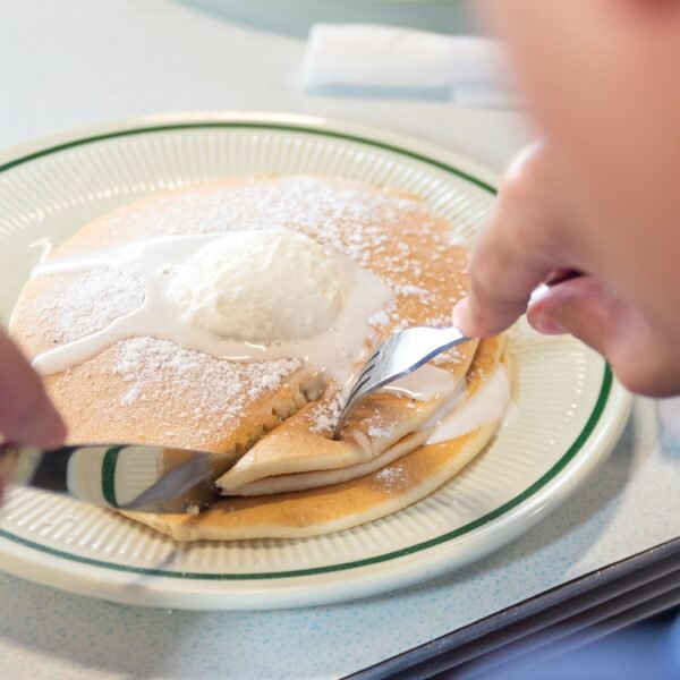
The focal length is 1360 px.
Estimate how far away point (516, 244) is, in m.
0.282
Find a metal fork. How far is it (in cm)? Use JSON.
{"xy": [398, 362], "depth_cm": 39.5}
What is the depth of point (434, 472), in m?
0.383
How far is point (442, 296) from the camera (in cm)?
43.6
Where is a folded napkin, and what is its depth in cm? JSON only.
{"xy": [406, 65], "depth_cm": 58.1}
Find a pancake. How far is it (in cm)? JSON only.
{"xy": [265, 393], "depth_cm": 39.3}
